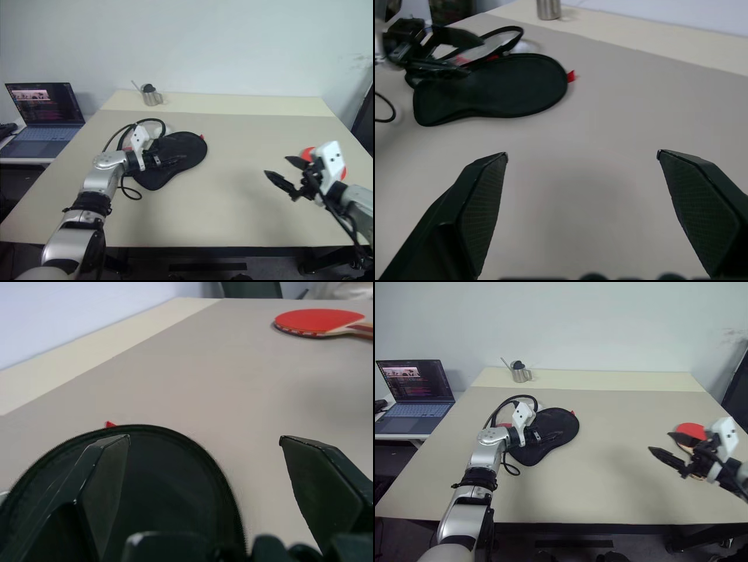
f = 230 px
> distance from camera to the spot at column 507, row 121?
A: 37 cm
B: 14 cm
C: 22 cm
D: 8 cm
A
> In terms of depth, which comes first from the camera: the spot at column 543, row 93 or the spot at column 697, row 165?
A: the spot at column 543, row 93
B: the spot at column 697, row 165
B
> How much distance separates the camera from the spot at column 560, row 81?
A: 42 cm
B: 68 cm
A
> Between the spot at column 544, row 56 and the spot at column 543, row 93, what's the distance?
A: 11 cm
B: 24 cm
A
